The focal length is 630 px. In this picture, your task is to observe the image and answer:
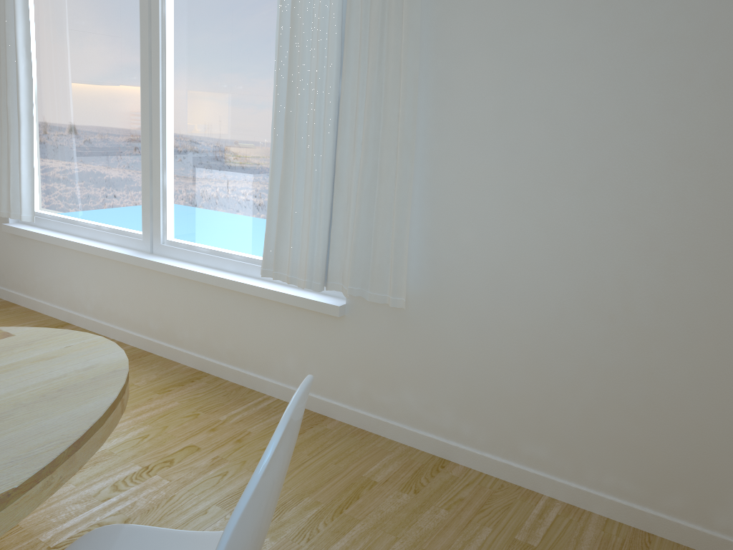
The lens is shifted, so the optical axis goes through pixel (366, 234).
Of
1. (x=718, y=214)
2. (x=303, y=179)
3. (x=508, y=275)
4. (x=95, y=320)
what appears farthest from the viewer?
(x=95, y=320)

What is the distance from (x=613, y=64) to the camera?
2.06 m

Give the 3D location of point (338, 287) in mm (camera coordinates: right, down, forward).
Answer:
(-119, 221, 2664)

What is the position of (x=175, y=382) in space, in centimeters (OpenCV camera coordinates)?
(-96, 74, 317)

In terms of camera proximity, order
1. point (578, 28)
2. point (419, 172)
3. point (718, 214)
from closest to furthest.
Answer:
point (718, 214) < point (578, 28) < point (419, 172)

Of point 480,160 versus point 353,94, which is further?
point 353,94

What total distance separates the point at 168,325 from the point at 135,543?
224cm

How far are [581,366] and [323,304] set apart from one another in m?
1.10

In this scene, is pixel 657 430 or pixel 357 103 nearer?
pixel 657 430

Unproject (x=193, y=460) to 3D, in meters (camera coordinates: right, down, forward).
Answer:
(-0.67, 0.88, 2.47)

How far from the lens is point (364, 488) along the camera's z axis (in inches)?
92.1

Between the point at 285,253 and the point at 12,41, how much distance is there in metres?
2.41

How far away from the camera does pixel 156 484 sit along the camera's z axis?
90.5 inches

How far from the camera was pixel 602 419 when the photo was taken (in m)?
2.22

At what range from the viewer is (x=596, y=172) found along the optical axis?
2127 millimetres

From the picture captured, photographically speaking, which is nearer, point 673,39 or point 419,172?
point 673,39

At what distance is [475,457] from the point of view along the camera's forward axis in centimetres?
250

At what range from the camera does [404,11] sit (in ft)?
7.74

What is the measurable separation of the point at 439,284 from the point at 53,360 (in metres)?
1.43

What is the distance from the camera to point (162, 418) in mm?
2791

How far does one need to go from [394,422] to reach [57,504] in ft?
4.25

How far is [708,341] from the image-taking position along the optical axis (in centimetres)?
201

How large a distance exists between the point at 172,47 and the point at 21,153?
132 cm
